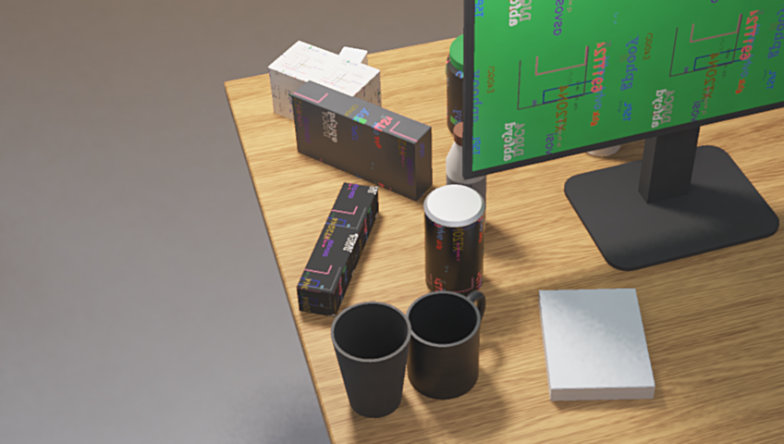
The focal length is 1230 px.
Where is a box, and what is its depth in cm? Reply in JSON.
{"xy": [337, 250], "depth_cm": 139.5}
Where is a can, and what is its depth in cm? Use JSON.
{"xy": [454, 240], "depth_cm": 131.7}
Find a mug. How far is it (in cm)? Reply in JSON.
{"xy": [445, 326], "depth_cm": 131.5}
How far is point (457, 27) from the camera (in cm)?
320.1
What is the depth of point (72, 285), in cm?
256.1
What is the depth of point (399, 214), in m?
1.49
